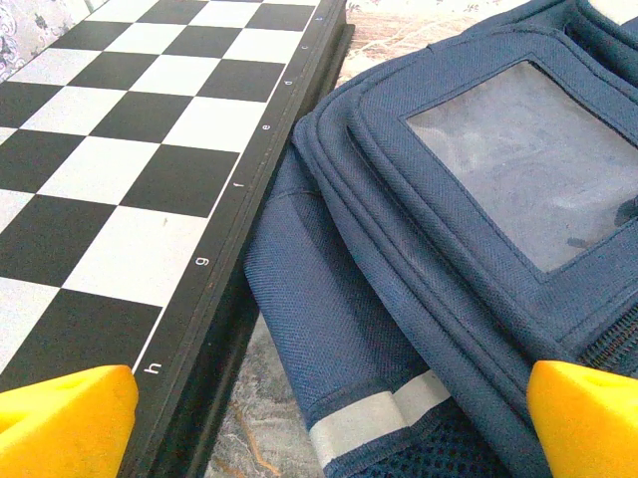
Input: Between the spot at pixel (277, 61) and the student bag at (478, 199), how far is it? In mm, please. Roughly is fine.
Output: 151 millimetres
Input: Tell me if the spot at pixel (277, 61) is farther away than the spot at pixel (436, 121).
Output: yes
Input: Estimate how far the spot at pixel (266, 404) lies from the spot at pixel (237, 455) in the physical scene. In mm, please. Roughly is fine.
Output: 20 millimetres
Input: Which of the spot at pixel (69, 113) or the student bag at (478, 199) is the shorter distance from the camera?
Output: the student bag at (478, 199)
Input: Estimate how far from the lens the spot at pixel (266, 404) is. In mm, please. Roughly is fine.
Output: 149 millimetres
Input: So how far away from us is the spot at pixel (380, 165) in this picture? In mm, please. Roughly is fine.
Output: 143 millimetres
Input: How far from the camera would you say the spot at pixel (137, 219) is? In mm, please. Roughly is fine.
Output: 155 millimetres
